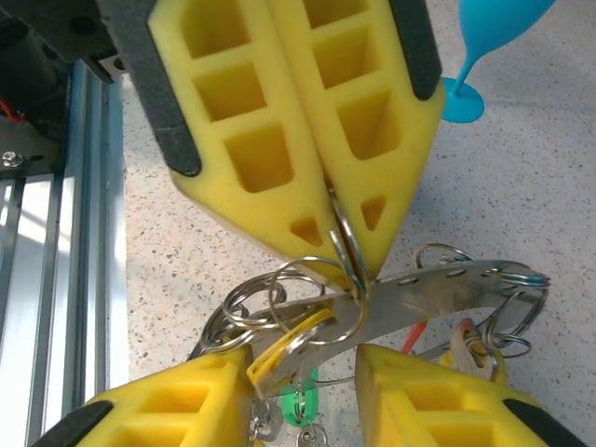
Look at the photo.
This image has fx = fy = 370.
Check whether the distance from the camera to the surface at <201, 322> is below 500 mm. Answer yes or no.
yes
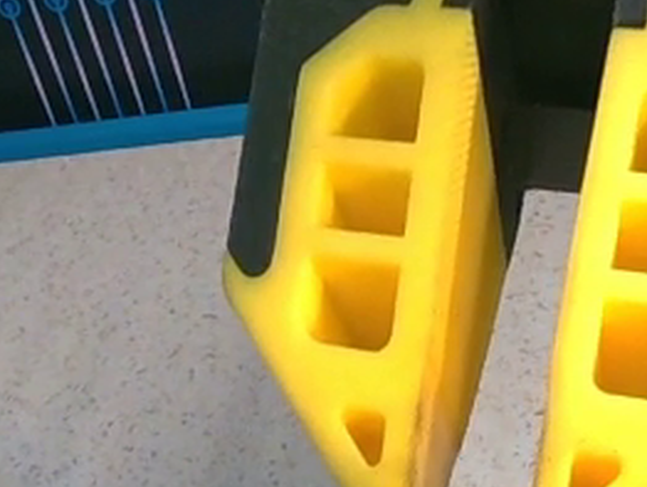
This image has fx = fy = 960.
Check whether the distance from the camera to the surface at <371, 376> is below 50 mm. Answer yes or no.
no
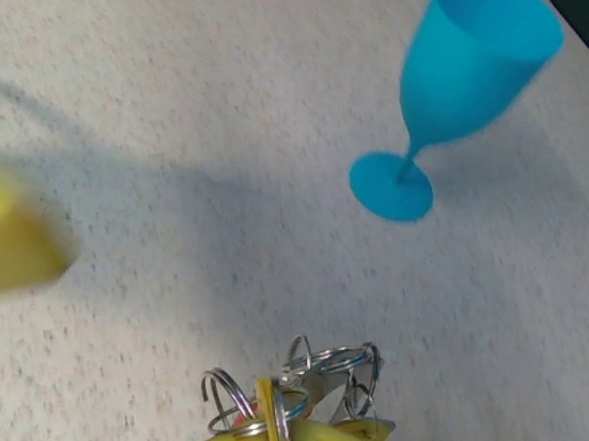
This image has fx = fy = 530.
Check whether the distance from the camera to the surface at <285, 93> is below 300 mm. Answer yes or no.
no
